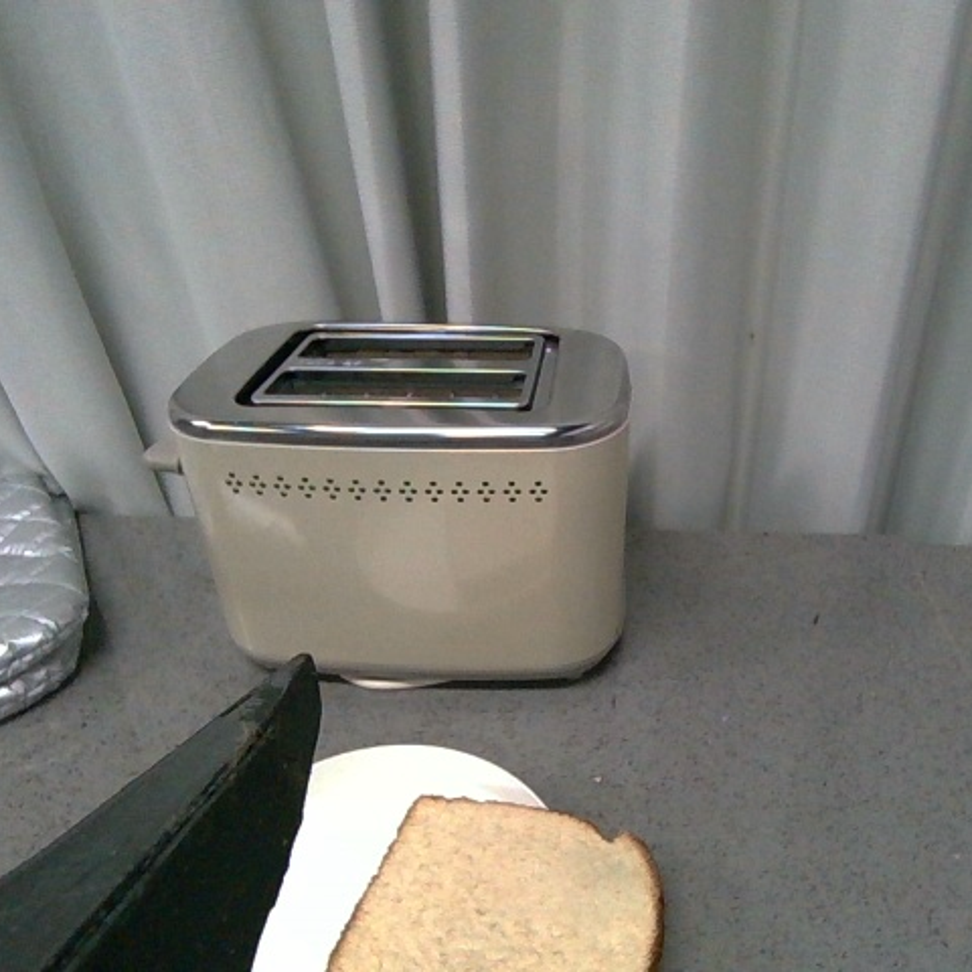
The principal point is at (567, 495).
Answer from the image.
Using camera axes x right, y down, z forward, what displacement in metres would take the gripper's fingertips to the toaster?
(-0.090, -0.027, 0.315)
In metres, how far is the bread from the fingertips along x, y and z, given camera axes x right, y down, z forward? Positive values mean it lies in that axis's positive direction from the fingertips.
(-0.046, 0.153, 0.260)
